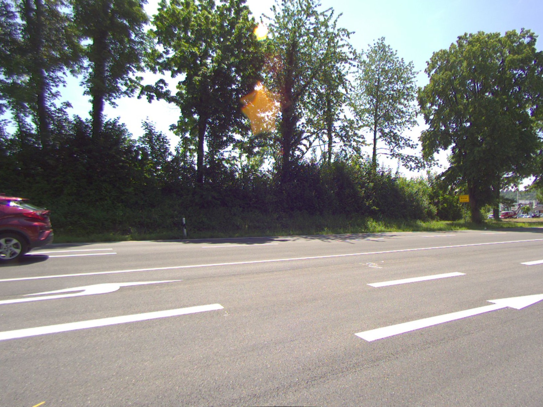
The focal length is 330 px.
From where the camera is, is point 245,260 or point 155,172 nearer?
point 245,260

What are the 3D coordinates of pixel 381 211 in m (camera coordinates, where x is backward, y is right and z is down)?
(-28.71, 9.56, 0.64)

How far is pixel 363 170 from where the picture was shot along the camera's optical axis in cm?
3103

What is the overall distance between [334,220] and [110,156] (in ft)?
49.2

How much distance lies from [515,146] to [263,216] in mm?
24817

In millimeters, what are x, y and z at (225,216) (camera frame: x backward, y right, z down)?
(-20194, -2753, 779)

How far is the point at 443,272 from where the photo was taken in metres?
7.48

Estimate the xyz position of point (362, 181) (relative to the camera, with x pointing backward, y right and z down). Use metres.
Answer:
(-29.05, 8.04, -1.80)

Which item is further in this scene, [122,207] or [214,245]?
[122,207]

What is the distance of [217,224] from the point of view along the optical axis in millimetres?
19358

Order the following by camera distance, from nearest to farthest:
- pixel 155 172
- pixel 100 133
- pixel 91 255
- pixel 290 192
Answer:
1. pixel 91 255
2. pixel 100 133
3. pixel 155 172
4. pixel 290 192

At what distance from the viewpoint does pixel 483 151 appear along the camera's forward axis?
28.6 meters

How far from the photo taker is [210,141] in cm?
2283

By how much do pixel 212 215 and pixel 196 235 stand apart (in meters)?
4.37

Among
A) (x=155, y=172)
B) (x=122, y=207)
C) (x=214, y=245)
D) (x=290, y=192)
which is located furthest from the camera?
(x=290, y=192)

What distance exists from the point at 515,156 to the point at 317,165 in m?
18.6

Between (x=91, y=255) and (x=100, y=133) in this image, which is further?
(x=100, y=133)

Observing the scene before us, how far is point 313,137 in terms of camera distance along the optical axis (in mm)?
26578

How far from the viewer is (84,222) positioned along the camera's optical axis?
28.2 feet

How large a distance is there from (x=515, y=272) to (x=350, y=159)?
74.3 ft

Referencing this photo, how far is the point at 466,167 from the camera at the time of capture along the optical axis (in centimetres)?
3060

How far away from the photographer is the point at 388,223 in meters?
27.2

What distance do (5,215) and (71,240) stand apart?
4.67 ft
